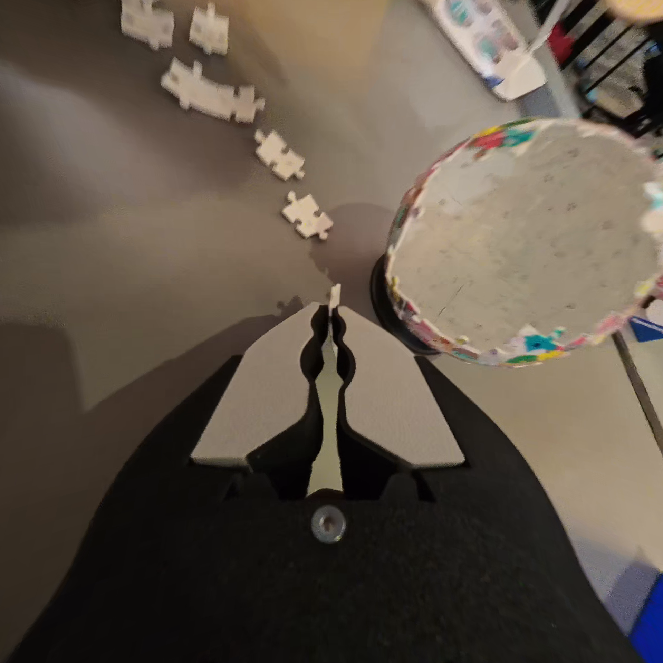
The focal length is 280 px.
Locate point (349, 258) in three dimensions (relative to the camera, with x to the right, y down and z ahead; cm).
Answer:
(1.4, -5.5, 20.9)

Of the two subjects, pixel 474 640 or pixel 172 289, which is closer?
pixel 474 640

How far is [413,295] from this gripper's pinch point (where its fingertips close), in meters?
0.046

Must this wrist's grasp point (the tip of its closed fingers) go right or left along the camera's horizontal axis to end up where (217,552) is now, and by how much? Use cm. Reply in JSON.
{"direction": "left", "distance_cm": 1.8}

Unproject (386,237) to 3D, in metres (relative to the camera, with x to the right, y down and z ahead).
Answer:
(0.045, -0.077, 0.229)

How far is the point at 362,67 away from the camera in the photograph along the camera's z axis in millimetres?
270

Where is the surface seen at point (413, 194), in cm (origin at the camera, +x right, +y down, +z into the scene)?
(4.2, -7.0, 14.3)

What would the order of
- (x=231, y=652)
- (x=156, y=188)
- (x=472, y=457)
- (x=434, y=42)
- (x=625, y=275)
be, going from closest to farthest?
(x=231, y=652) → (x=472, y=457) → (x=625, y=275) → (x=156, y=188) → (x=434, y=42)

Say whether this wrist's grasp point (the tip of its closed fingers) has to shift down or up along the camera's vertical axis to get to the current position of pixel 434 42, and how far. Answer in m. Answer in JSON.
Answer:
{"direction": "up", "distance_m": 0.337}

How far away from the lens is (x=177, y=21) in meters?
0.201

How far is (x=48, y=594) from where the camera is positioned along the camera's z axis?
0.362 feet

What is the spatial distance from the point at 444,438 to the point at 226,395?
5.9cm

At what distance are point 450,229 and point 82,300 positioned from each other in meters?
0.184

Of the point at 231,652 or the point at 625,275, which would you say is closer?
the point at 231,652

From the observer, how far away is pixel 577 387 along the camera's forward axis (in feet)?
0.902

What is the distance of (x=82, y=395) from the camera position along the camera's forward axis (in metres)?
0.130

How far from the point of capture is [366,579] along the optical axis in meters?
0.043

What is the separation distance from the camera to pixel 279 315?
177mm

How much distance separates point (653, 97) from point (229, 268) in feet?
9.602

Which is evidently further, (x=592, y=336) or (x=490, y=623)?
(x=592, y=336)

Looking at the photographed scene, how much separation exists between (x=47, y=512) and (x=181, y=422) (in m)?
0.106

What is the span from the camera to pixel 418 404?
3.04 inches

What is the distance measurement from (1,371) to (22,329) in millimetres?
19

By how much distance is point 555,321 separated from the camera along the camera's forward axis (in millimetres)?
123

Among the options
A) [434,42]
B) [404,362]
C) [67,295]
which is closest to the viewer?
[404,362]

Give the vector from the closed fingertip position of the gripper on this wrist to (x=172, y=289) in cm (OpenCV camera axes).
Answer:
(-8.9, -1.3, 1.4)
